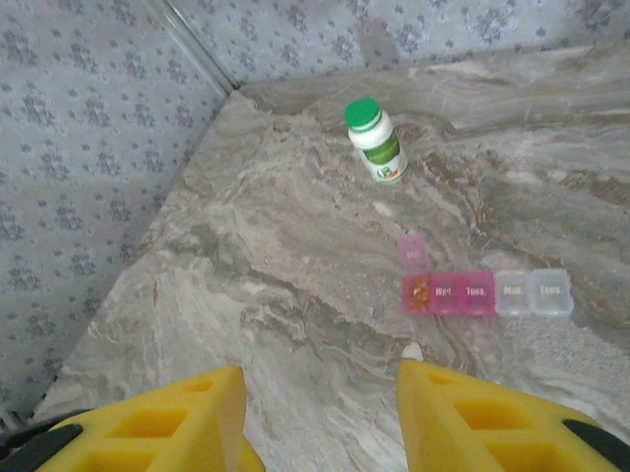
With respect to the green cap at (362,111), does a rightward slide of the gripper in the camera image move it away from it or toward it?

toward it

If you crop this photo from the top edge downward, is the small white pill at (411,350) the last of the two to be cut away, compared with the green cap at (362,111)?

yes

Would nudging the green cap at (362,111) a little to the left in the camera's view make the gap between the green cap at (362,111) and the gripper larger or smaller?

smaller

